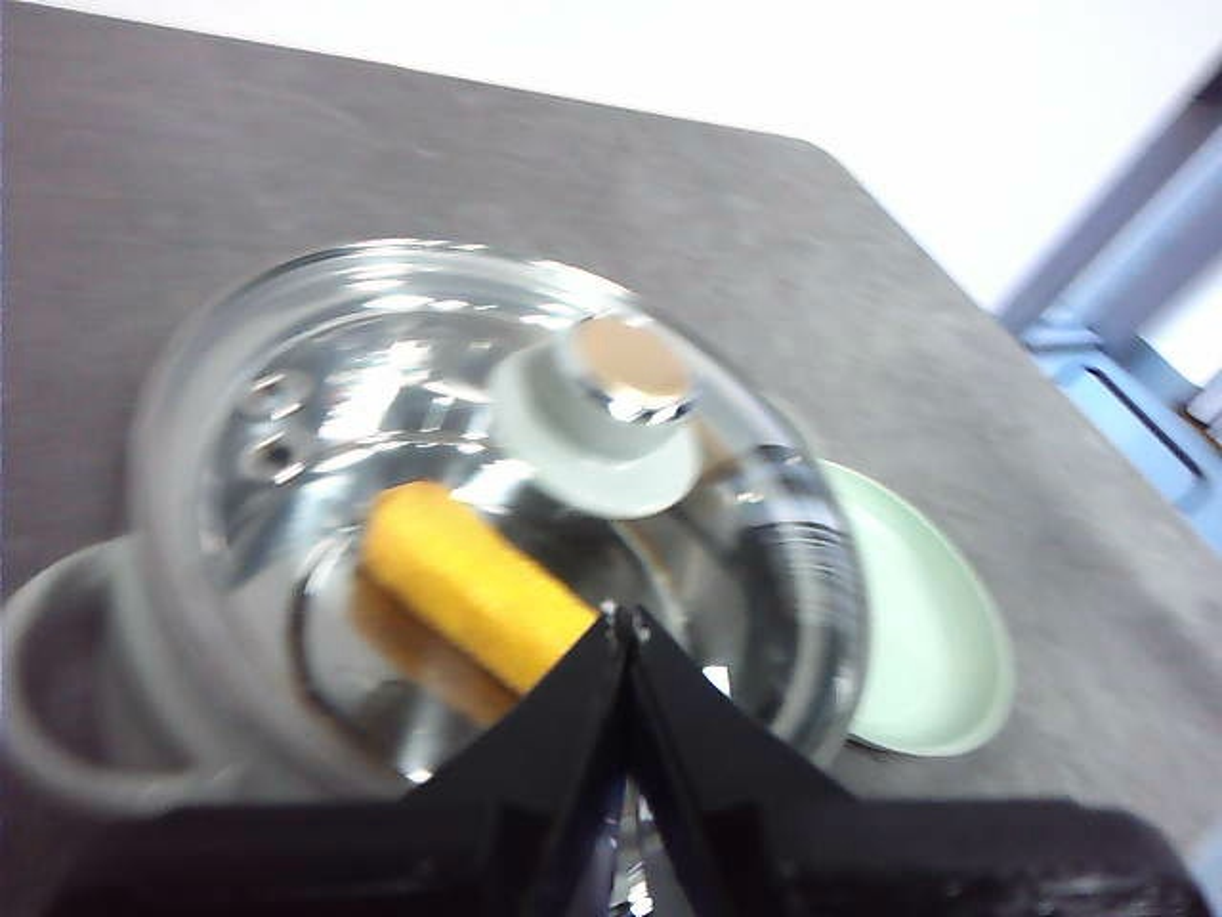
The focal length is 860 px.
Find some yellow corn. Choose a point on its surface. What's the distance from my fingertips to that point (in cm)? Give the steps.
Where the fingertips would meet: pixel (632, 668), depth: about 12.3 cm
Yellow corn: pixel (474, 581), depth: about 27.9 cm
Ahead = object depth - fingertip depth = 27.9 - 12.3 = 15.6 cm
Right of the fingertips: about -5.0 cm
Down from the fingertips: about 1.0 cm
Distance = sqrt(ahead^2 + right^2 + down^2) = sqrt(15.6^2 + (-5.0)^2 + 1.0^2) = 16.4 cm
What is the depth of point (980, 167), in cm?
134.6
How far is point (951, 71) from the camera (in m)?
1.144
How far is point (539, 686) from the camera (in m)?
0.103
